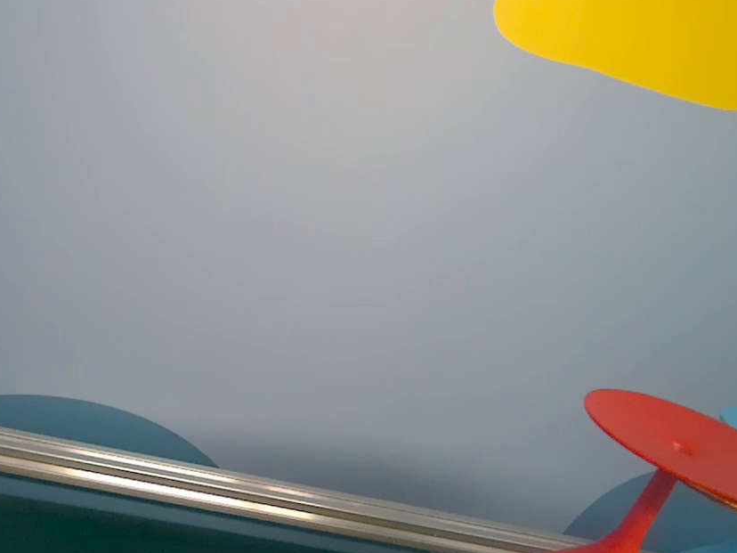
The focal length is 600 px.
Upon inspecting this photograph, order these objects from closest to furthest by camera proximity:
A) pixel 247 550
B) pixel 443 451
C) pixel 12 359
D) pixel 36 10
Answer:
pixel 36 10
pixel 12 359
pixel 247 550
pixel 443 451

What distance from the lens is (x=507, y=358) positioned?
2.074ft

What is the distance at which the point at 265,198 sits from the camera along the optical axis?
0.516 m

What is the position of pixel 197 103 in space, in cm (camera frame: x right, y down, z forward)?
(-13.7, -12.5, 47.9)

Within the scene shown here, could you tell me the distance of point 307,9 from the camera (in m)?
0.486

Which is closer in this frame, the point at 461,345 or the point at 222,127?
the point at 222,127

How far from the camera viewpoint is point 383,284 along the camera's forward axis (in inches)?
22.49

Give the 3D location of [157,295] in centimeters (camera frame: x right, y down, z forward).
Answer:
(-18.7, 1.5, 51.3)

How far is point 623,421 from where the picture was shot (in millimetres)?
265

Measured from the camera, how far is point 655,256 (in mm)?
636

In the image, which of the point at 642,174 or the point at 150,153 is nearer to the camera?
the point at 150,153

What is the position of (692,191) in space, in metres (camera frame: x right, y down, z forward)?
(0.258, -0.058, 0.623)

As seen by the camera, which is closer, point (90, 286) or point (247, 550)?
point (90, 286)

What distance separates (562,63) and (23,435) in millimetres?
542

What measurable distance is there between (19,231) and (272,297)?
22.8cm

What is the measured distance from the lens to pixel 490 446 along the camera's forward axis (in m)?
0.662

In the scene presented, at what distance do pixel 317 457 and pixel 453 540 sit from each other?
0.529 ft

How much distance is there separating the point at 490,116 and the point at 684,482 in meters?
0.366

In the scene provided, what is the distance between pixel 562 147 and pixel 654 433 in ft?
1.158

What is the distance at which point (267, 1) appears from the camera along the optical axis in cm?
47.6

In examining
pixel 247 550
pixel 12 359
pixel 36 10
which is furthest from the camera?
pixel 247 550

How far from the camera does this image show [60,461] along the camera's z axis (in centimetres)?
48.7

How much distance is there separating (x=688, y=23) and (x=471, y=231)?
0.199m
